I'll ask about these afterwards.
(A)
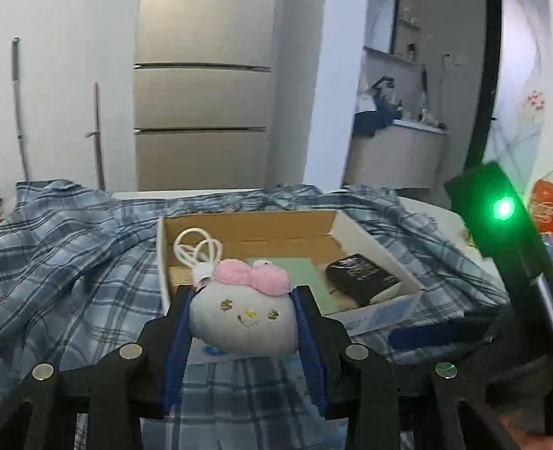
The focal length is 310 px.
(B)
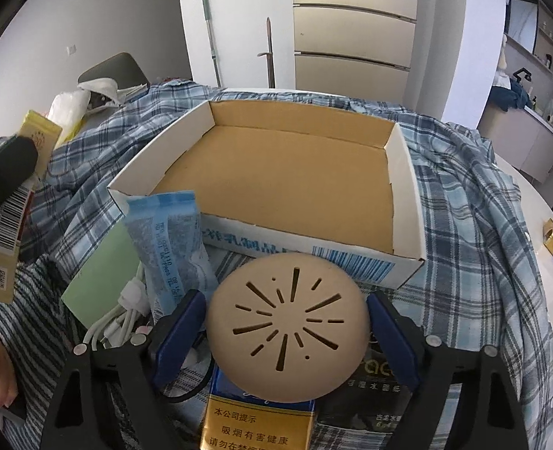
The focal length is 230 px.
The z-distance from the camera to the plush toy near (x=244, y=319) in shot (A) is 108 mm.
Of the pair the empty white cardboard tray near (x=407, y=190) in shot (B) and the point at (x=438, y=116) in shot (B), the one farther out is the point at (x=438, y=116) in shot (B).
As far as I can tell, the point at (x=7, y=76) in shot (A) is 968 mm from the camera.
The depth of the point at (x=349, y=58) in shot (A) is 1268 mm.
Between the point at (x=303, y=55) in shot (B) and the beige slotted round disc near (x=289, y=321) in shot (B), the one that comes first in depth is the beige slotted round disc near (x=289, y=321) in shot (B).
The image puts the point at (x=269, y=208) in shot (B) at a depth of 189 mm.
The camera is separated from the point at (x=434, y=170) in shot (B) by 225 mm.
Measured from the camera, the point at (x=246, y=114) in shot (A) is 1143 mm away.
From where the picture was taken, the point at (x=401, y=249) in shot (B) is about 144 mm away.
